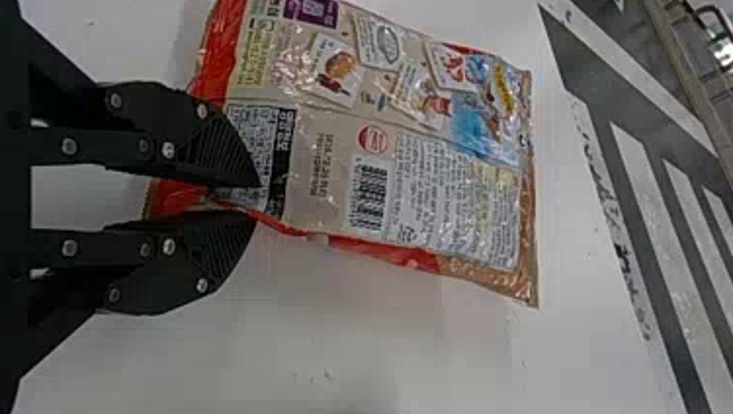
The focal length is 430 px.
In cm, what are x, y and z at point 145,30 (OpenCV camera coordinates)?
(-11.7, -9.4, 22.7)

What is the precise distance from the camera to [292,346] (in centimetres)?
21.0

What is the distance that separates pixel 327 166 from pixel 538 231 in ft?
0.82

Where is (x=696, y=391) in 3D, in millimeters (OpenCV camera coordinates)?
(1772, 993, 2206)

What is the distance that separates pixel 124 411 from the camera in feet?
0.53

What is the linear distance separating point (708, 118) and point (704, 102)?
0.23 meters

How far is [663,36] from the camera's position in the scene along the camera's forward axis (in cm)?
590.9

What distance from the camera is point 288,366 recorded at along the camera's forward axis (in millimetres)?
206

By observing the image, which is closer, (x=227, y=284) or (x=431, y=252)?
(x=227, y=284)

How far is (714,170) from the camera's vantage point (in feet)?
15.35

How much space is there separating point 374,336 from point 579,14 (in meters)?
4.36

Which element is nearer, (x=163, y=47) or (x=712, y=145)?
(x=163, y=47)

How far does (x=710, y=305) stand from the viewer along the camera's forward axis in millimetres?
2872

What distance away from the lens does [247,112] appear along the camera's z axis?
0.21 m

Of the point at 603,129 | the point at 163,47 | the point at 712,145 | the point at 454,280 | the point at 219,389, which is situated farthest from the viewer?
the point at 712,145

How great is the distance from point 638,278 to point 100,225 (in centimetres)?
271.2

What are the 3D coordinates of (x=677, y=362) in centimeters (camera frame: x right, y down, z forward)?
(166.4, 83.4, 220.2)

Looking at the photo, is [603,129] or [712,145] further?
[712,145]

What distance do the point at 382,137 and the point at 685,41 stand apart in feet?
26.91

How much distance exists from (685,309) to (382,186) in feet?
10.26

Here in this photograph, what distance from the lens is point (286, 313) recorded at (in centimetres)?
21.4

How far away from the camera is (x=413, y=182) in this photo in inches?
9.29

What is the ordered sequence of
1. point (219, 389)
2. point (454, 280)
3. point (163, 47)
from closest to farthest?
1. point (219, 389)
2. point (163, 47)
3. point (454, 280)
